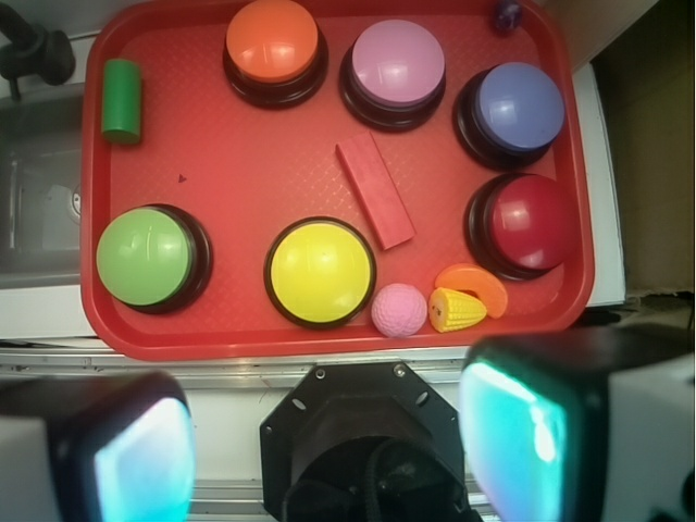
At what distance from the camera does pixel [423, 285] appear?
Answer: 11.7 in.
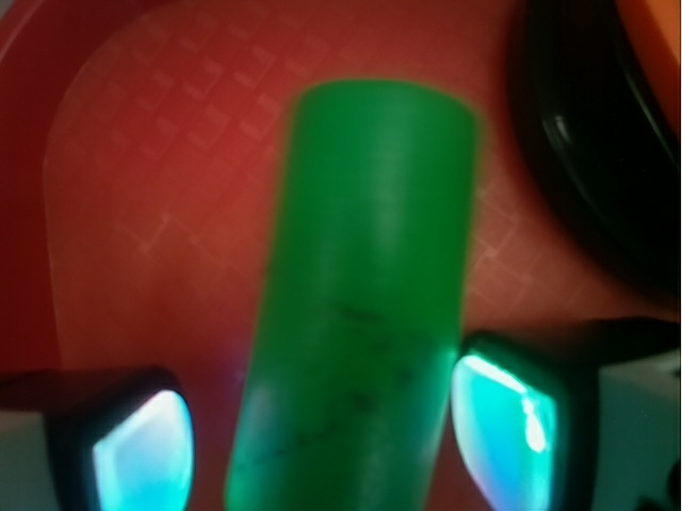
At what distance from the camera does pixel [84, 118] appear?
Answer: 3.5 in.
